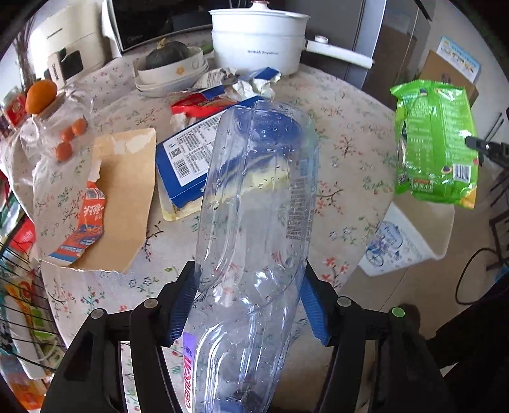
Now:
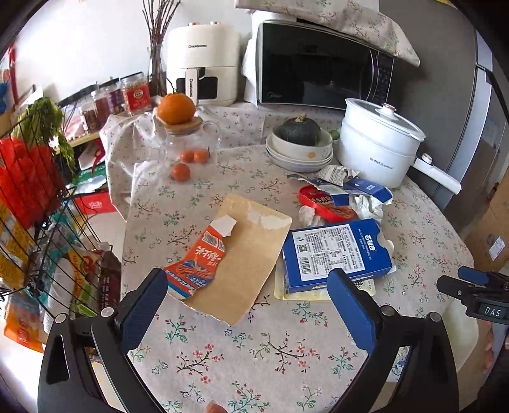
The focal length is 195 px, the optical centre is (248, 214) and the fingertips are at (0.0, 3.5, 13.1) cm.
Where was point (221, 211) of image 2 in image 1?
[93, 160]
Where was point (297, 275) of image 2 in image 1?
[175, 182]
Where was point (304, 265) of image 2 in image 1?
[181, 168]
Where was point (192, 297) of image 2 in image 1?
[81, 259]
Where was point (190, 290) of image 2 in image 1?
[78, 252]
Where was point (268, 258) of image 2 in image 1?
[145, 182]
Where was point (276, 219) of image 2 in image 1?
[140, 137]
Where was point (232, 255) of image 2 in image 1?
[113, 198]
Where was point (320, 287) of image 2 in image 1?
[214, 188]
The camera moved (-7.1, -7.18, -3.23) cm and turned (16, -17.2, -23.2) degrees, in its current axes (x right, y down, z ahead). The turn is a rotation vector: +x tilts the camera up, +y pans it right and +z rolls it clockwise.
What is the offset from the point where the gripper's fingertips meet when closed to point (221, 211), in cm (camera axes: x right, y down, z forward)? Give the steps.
In image 1: (93, 160)
Lens distortion: too large to triangulate
Depth by eye ≈ 31.2 cm
Right of the camera = (x - centre x) × depth / focal length = (221 - 248) × 31.2 / 195 = -4.3 cm
Down from the camera = (y - centre y) × depth / focal length = (211 - 214) × 31.2 / 195 = -0.5 cm
Offset = (right, down, depth) - fingertips = (-4.3, -0.5, 31.2) - (0.0, 3.5, 13.1) = (-4.3, -4.0, 18.1) cm
Between the fingers? no
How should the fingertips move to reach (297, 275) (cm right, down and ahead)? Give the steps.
In image 1: (175, 182)
Lens distortion: too large to triangulate
Depth by eye ≈ 23.5 cm
Right of the camera ≈ 6.2 cm
Down from the camera ≈ 7.8 cm
Offset = (right, down, depth) - fingertips = (6.2, 7.8, 23.5) - (0.0, 3.5, 13.1) = (6.2, 4.3, 10.4) cm
Between the fingers? no
